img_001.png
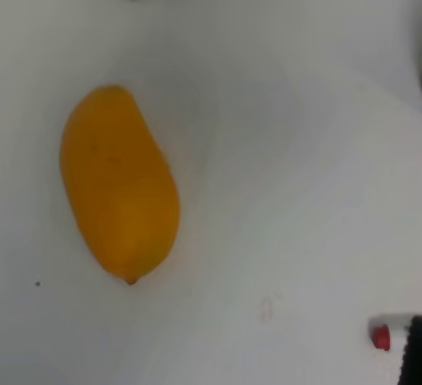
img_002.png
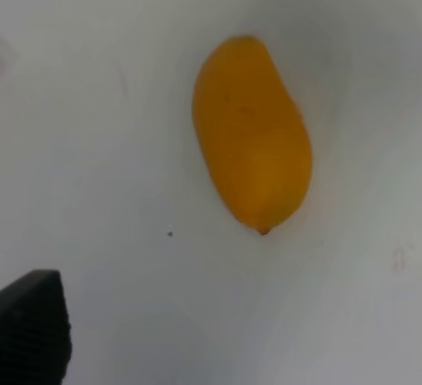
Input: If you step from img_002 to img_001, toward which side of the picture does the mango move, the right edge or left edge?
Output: left edge
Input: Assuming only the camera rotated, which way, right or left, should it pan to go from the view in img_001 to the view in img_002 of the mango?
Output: left
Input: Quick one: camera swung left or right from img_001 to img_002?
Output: left
